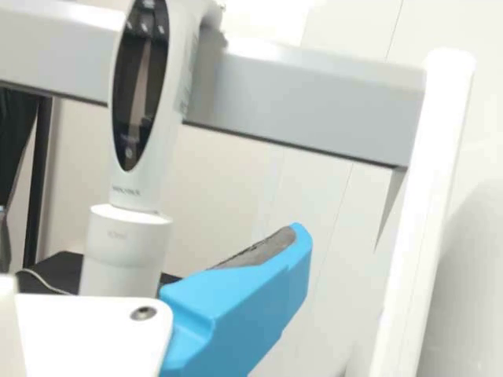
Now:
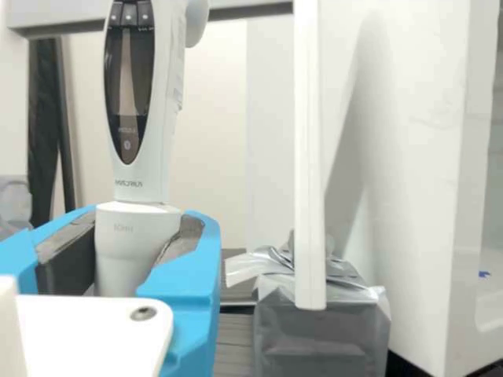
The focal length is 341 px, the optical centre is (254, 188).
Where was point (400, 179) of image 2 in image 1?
out of view
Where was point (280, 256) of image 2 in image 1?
out of view
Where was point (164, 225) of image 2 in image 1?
moved
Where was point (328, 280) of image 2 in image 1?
out of view
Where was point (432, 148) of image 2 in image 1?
out of view
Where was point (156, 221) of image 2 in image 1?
moved
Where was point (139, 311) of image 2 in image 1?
on the gripper
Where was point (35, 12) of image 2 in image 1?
[6, 62]
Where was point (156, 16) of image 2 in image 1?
moved
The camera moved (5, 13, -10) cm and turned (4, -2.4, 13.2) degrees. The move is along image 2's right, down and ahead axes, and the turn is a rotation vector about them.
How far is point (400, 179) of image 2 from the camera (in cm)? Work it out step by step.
Same point in image 1: out of view, so can't triangulate
Estimated depth ≈ 27.9 cm
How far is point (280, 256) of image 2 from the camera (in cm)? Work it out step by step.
Same point in image 1: out of view, so can't triangulate
Estimated depth ≈ 32.0 cm
